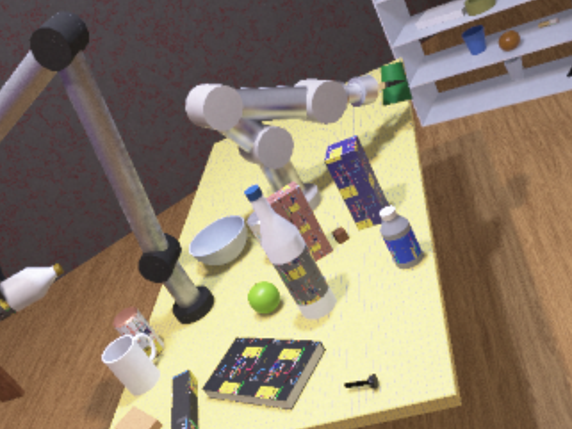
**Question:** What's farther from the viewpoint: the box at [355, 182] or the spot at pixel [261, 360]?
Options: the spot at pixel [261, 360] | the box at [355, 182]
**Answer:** the box at [355, 182]

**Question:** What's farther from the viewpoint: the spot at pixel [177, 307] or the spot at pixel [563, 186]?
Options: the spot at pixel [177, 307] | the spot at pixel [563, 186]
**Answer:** the spot at pixel [563, 186]

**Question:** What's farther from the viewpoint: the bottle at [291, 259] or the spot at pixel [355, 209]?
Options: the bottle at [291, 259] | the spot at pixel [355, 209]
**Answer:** the spot at pixel [355, 209]

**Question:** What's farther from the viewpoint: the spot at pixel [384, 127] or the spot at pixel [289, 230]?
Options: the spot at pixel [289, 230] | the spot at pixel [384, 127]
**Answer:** the spot at pixel [384, 127]

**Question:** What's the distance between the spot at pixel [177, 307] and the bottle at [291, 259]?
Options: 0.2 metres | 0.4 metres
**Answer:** 0.4 metres

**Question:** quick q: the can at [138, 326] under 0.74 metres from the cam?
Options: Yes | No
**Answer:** No

